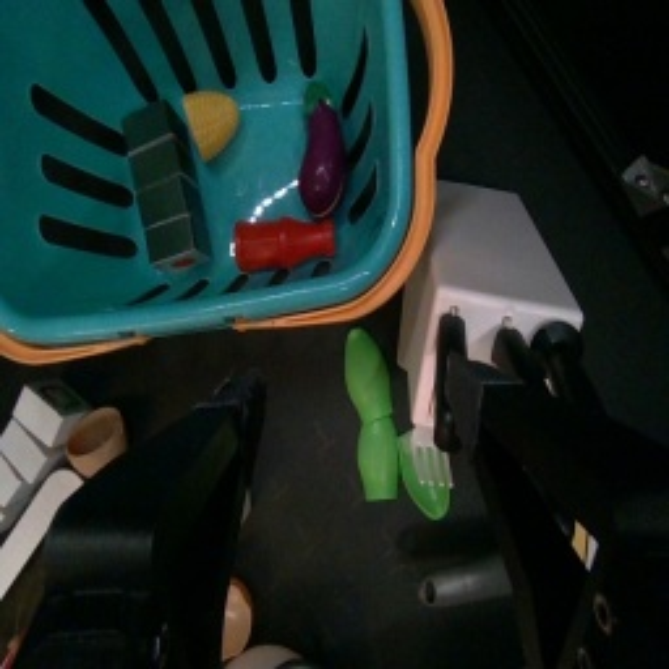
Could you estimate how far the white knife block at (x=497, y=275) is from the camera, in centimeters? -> 21.2 cm
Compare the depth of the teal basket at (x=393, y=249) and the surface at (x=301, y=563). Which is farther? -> the surface at (x=301, y=563)
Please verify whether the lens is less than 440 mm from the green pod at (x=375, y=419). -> yes
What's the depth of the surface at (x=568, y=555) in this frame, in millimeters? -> 104 mm
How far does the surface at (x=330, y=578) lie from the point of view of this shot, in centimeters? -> 33.2 cm
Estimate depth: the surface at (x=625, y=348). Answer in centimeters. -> 32.5 cm
